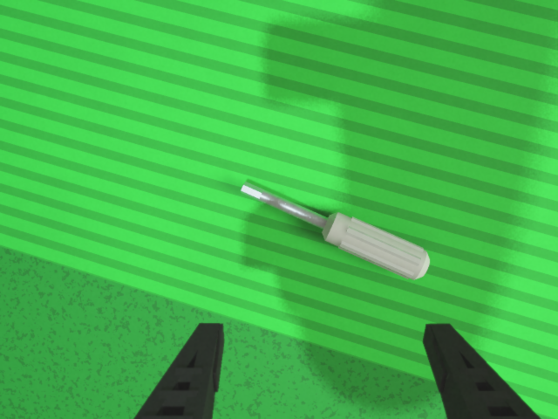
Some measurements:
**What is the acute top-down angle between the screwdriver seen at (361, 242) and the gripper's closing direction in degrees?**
About 23 degrees

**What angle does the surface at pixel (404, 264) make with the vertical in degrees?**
About 83 degrees

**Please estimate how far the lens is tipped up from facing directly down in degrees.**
About 13 degrees

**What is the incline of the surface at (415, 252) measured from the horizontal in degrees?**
About 53 degrees

